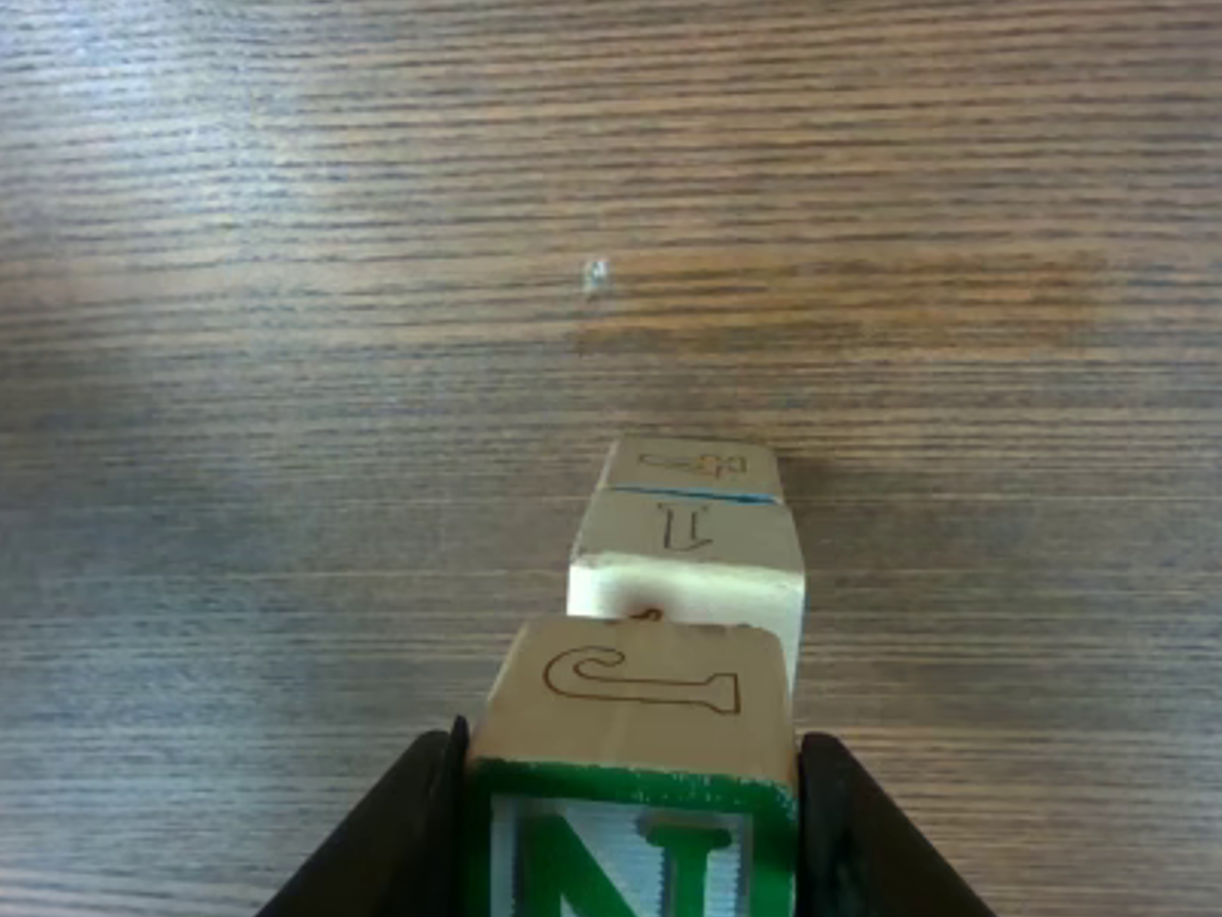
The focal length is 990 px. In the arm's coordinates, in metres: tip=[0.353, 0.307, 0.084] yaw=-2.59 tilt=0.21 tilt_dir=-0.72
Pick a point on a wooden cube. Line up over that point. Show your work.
Wooden cube: at (629, 775)
Spot straight below the gripper: (628, 780)
Error right in the picture: about 0.000 m
Error up in the picture: about 0.006 m
Picture right, in the arm's axes = (cos(yaw), sin(yaw)) = (cos(-2.59), sin(-2.59)) = (-0.852, -0.524)
Picture up, in the arm's axes = (-sin(yaw), cos(yaw)) = (0.524, -0.852)
Move = error right * picture right + error up * picture up = 0.000 * (-0.852, -0.524) + 0.006 * (0.524, -0.852) = (0.003, -0.005) m
Goal = tip + move = (0.353, 0.307) + (0.003, -0.005) = (0.356, 0.302) m
Distance to move = sqrt(0.003^2 + (-0.005)^2) = 0.006 m
Already lined up (within 0.02 m)? 0.006 < 0.02, so yes
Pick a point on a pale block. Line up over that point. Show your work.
Pale block: at (684, 559)
Spot straight below the gripper: (628, 780)
Error right in the picture: about 0.004 m
Error up in the picture: about 0.008 m
Picture right, in the arm's axes = (cos(yaw), sin(yaw)) = (cos(-2.59), sin(-2.59)) = (-0.852, -0.524)
Picture up, in the arm's axes = (-sin(yaw), cos(yaw)) = (0.524, -0.852)
Move = error right * picture right + error up * picture up = 0.004 * (-0.852, -0.524) + 0.008 * (0.524, -0.852) = (0.001, -0.009) m
Goal = tip + move = (0.353, 0.307) + (0.001, -0.009) = (0.354, 0.298) m
Distance to move = sqrt(0.001^2 + (-0.009)^2) = 0.009 m
Already lined up (within 0.02 m)? 0.009 < 0.02, so yes
